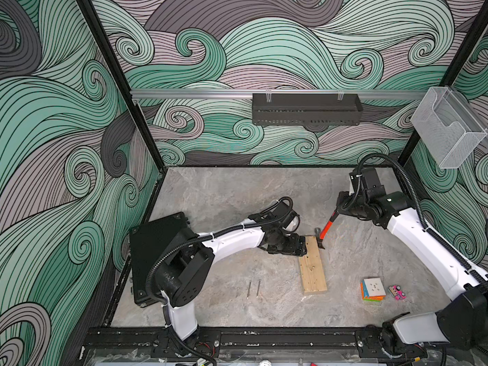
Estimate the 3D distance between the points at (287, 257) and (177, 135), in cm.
73.3
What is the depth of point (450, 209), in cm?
93.7
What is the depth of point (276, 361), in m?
0.731
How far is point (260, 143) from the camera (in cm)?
118.1
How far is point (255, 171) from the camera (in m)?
1.223
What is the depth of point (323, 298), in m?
0.841
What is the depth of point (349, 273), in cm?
89.5
